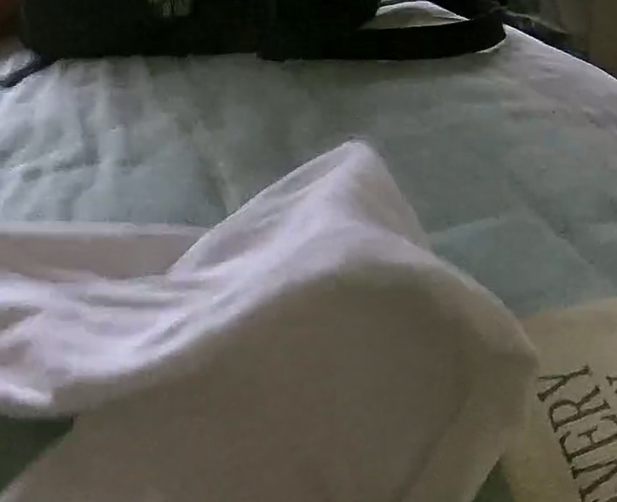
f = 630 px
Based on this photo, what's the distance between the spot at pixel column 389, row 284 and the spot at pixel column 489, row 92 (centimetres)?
26

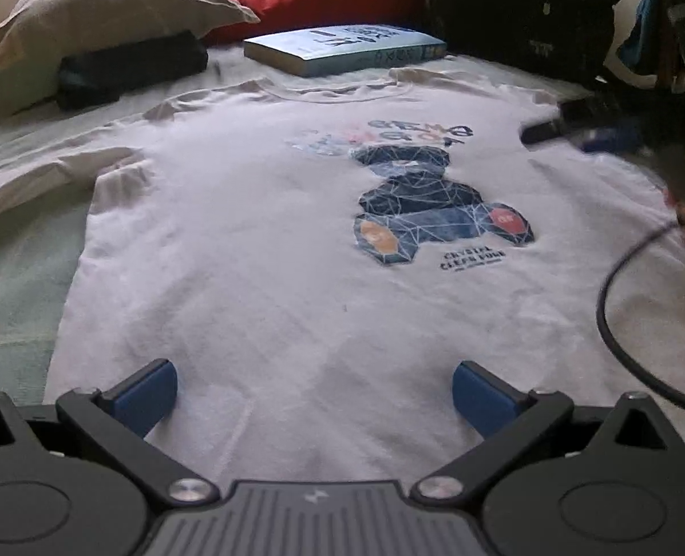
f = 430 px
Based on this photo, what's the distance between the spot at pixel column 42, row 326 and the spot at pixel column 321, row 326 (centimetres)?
13

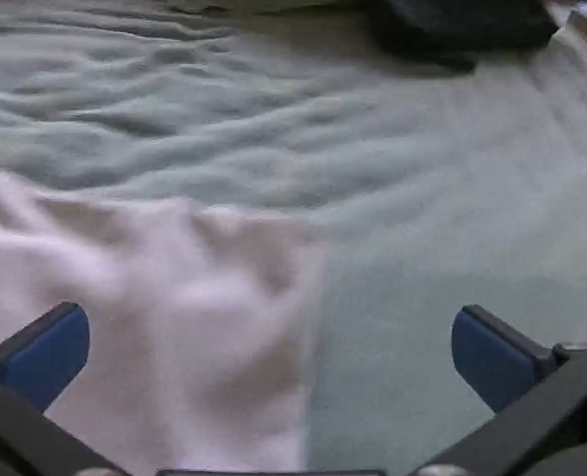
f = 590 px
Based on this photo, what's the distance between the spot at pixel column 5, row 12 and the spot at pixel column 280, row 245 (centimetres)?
39

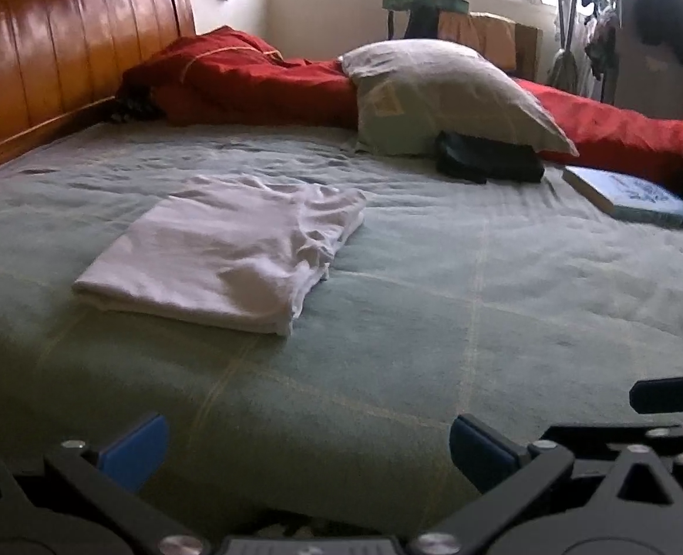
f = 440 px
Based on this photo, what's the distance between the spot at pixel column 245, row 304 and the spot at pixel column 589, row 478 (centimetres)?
28

